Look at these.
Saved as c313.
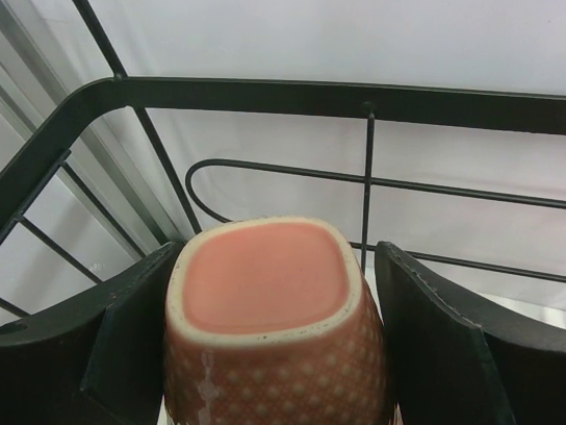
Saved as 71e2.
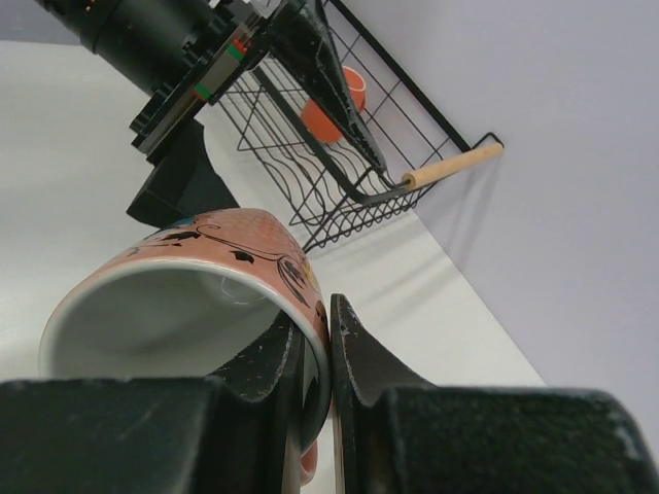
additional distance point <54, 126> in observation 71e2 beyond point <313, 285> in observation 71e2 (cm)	32
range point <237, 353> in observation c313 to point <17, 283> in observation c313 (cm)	19
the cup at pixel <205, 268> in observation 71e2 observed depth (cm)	11
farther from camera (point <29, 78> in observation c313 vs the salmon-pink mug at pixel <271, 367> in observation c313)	point <29, 78> in observation c313
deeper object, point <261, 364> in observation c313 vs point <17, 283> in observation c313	point <17, 283> in observation c313
